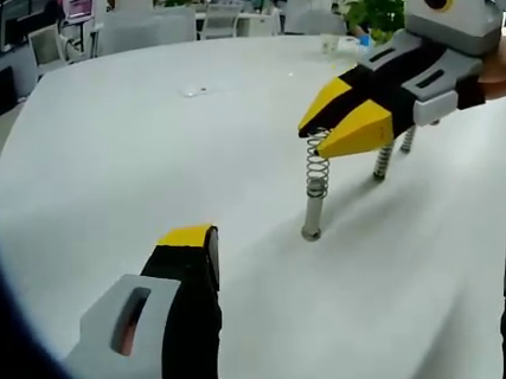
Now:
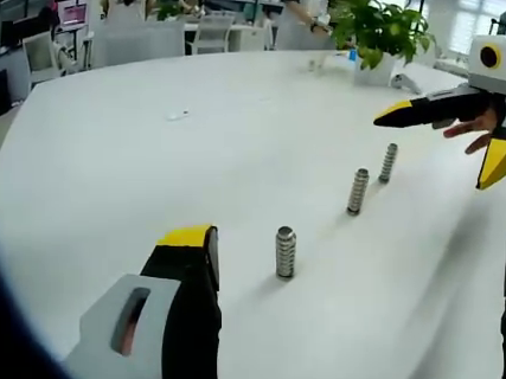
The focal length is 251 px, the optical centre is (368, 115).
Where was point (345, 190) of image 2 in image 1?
[367, 159]
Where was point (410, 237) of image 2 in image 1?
[433, 203]
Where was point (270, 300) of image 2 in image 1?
[299, 264]
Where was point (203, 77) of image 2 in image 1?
[216, 59]
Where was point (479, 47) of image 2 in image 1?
moved
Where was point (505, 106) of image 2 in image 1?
moved
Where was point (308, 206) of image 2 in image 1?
[332, 174]
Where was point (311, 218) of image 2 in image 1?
[336, 184]
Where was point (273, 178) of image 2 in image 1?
[295, 148]
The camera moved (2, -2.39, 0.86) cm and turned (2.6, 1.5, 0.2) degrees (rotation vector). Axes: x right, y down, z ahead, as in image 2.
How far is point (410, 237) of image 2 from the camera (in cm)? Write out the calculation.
Match in image 1: (433, 203)
Lens distortion: too large to triangulate
Depth ≈ 25.0 cm
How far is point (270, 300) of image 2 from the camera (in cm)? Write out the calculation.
Match in image 1: (299, 264)
Lens distortion: too large to triangulate
Depth ≈ 14.6 cm
